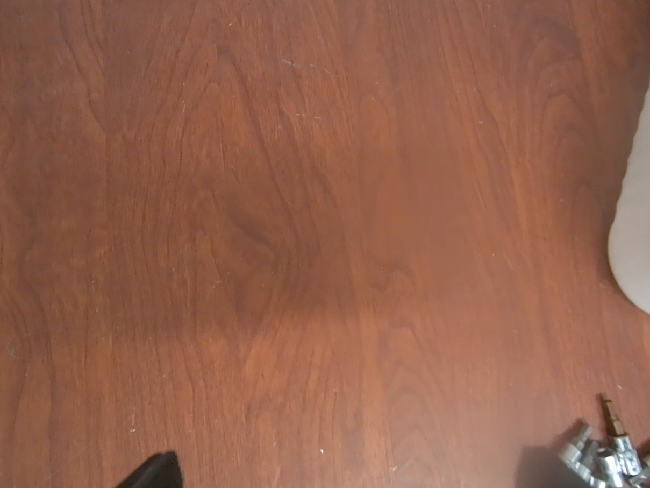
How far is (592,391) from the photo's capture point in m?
0.213

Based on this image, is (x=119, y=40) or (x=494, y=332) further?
(x=119, y=40)

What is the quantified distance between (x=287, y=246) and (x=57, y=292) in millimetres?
140

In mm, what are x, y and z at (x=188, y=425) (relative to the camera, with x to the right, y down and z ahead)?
(-78, 100, 216)

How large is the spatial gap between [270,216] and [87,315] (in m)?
0.122

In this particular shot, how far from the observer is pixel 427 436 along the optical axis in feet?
0.693

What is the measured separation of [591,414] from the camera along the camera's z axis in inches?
8.30

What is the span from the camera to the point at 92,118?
0.249m

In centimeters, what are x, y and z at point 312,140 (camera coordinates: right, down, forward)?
(-0.8, -6.4, 24.3)

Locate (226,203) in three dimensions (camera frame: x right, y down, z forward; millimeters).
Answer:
(-62, -24, 237)

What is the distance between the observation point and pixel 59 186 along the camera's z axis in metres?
0.242

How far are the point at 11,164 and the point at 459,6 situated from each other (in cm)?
31.6

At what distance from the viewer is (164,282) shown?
23.0 centimetres

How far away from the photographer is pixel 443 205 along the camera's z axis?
23.4 centimetres

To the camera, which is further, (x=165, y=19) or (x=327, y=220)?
(x=165, y=19)

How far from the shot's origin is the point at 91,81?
25.3cm

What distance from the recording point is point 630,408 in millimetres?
211

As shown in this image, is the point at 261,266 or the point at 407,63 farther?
the point at 407,63

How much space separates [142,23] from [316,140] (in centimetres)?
14.0

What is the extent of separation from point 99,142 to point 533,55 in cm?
30.1

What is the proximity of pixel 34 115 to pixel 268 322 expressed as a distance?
19.6 centimetres
